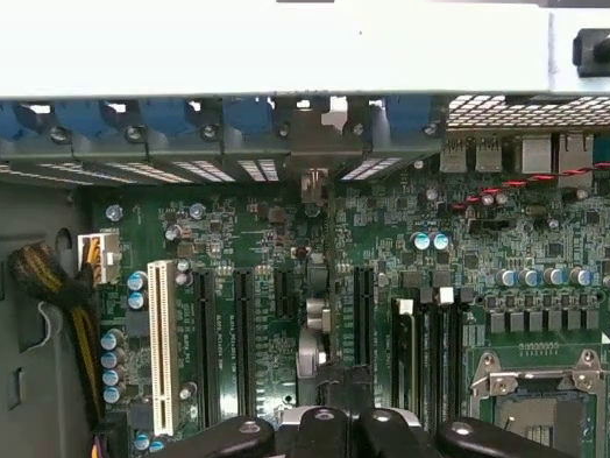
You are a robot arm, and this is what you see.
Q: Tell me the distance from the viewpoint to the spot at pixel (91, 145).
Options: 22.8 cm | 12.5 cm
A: 12.5 cm
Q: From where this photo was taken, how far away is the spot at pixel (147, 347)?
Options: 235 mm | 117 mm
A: 235 mm
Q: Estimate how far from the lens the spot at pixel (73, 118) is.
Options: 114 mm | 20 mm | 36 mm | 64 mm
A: 114 mm
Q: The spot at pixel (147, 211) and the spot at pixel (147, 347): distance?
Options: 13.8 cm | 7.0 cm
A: 7.0 cm
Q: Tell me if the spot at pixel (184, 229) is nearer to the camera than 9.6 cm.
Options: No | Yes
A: No
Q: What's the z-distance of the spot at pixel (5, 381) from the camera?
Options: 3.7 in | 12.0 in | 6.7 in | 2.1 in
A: 6.7 in
